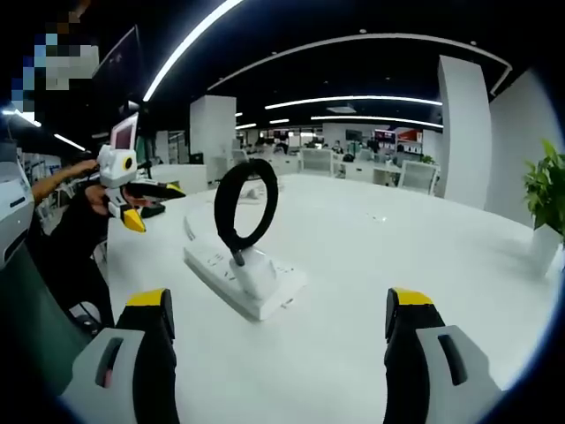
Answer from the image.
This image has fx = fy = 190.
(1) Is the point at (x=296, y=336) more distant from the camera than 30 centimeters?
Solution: no
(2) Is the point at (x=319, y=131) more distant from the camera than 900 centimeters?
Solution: no
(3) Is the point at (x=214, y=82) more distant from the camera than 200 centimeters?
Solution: yes
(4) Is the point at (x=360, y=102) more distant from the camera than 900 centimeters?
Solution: no
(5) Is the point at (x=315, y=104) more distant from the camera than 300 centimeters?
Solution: yes
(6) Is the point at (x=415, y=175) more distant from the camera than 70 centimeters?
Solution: yes
